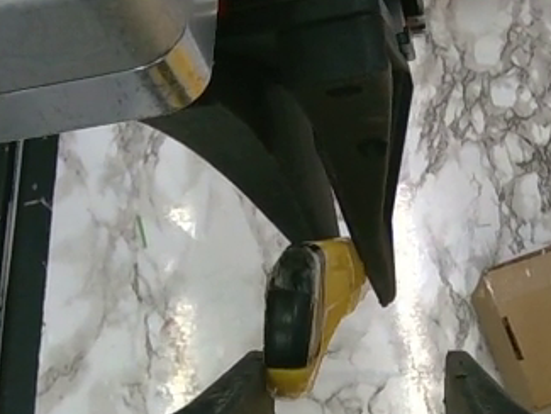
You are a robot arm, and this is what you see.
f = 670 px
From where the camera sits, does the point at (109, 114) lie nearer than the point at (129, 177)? yes
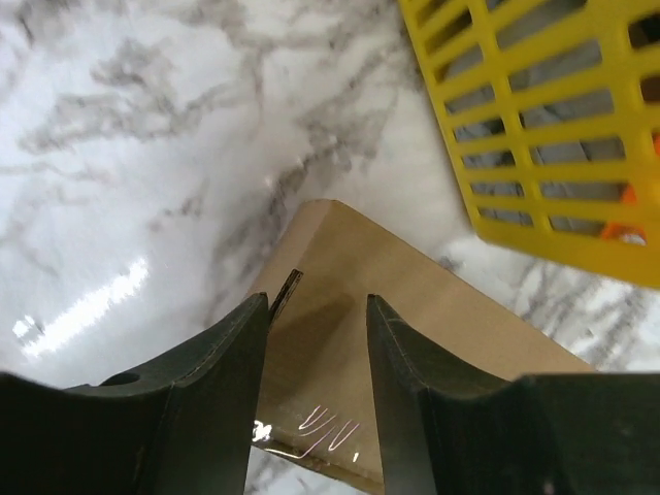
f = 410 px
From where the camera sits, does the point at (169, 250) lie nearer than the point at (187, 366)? no
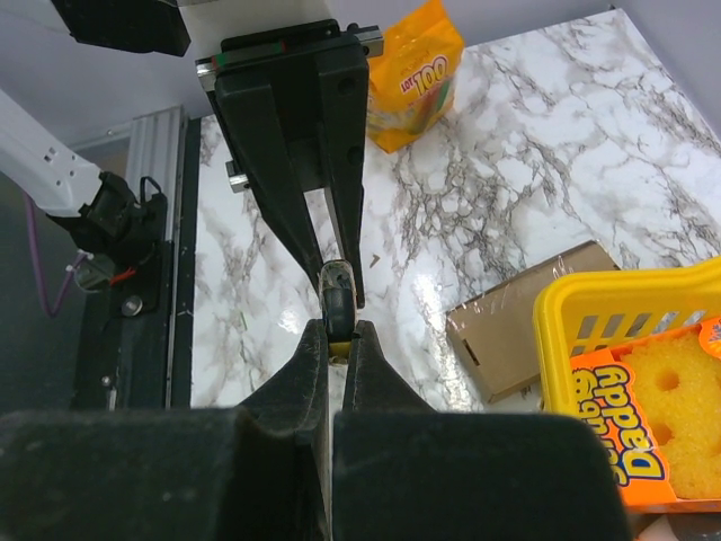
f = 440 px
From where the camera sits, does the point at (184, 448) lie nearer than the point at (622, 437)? yes
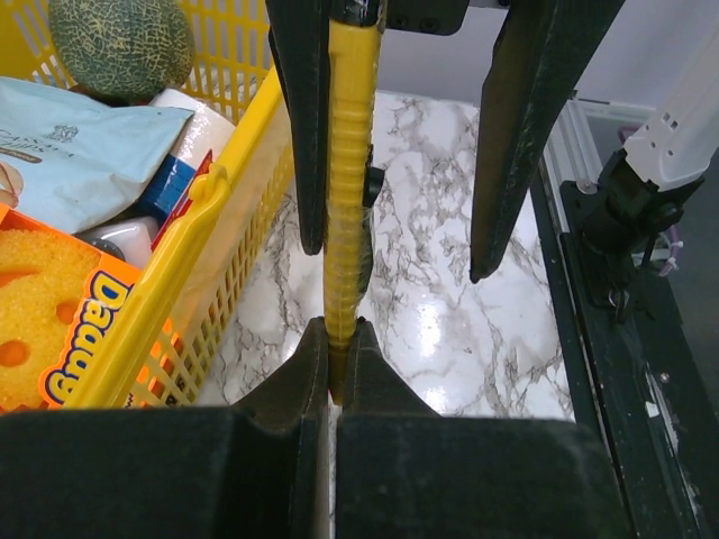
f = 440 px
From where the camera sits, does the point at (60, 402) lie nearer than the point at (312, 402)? no
